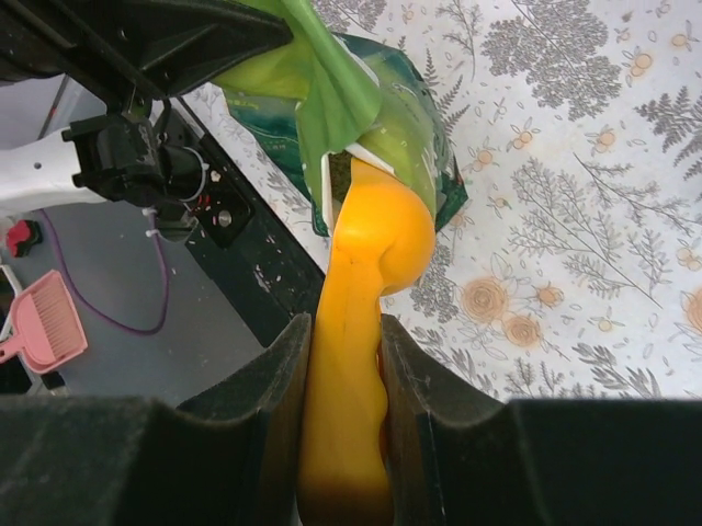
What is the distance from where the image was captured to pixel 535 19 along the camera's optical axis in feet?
1.171

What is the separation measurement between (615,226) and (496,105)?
0.466 feet

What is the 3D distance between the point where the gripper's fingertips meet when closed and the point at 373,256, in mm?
38

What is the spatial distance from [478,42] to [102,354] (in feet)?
2.173

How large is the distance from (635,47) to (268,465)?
40.2cm

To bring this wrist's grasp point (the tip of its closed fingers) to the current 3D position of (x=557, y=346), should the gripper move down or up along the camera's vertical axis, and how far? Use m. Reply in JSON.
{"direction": "down", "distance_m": 0.048}

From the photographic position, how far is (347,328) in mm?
132

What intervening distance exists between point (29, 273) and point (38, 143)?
44.4 cm

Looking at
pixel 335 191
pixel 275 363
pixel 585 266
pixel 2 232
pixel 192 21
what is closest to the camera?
pixel 275 363

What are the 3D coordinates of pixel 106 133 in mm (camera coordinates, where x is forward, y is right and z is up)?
(413, -236, 130)

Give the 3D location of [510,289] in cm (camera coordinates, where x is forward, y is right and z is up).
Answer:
(38.1, 14.1, -1.9)

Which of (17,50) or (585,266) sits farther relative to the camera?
(585,266)

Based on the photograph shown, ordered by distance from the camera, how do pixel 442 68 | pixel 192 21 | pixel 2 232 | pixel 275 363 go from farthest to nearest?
pixel 2 232, pixel 442 68, pixel 192 21, pixel 275 363

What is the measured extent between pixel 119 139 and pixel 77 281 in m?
0.370

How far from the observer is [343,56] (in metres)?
0.183

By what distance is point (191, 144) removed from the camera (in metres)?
0.537

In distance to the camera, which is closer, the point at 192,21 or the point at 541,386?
the point at 192,21

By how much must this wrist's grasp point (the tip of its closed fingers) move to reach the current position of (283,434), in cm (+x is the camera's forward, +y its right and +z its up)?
(-7.0, -1.1, -1.2)

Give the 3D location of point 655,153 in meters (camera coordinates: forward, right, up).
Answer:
(0.326, 0.232, 0.087)

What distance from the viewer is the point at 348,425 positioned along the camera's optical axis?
0.101 meters

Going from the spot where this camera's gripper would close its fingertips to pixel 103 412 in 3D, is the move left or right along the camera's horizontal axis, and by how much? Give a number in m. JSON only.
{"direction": "left", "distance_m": 0.018}

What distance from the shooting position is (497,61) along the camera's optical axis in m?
0.373

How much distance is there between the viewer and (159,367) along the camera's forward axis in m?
0.602

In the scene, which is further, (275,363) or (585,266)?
(585,266)

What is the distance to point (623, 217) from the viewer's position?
0.338 meters

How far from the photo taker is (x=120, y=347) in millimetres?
640

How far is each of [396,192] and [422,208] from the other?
0.015 metres
